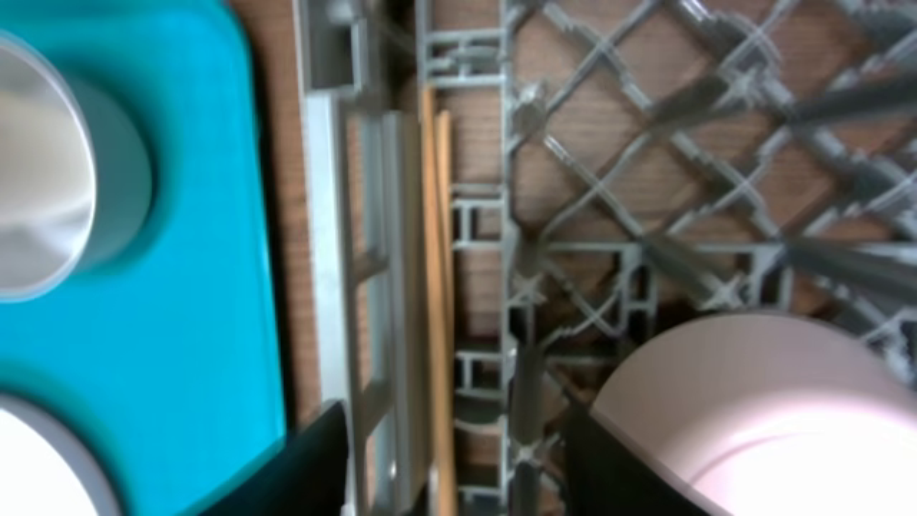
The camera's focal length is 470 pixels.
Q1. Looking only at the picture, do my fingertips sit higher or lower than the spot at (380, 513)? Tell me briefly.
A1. In the picture, the fingertips appear higher than the spot at (380, 513).

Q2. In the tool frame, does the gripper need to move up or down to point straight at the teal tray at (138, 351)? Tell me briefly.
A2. It's down in the gripper's frame.

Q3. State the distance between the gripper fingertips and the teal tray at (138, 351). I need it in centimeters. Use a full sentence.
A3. The gap from the gripper tips to the teal tray at (138, 351) is around 25.7 centimetres.

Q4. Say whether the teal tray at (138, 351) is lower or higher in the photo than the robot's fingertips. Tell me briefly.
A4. In the photo, the teal tray at (138, 351) appears higher than the robot's fingertips.

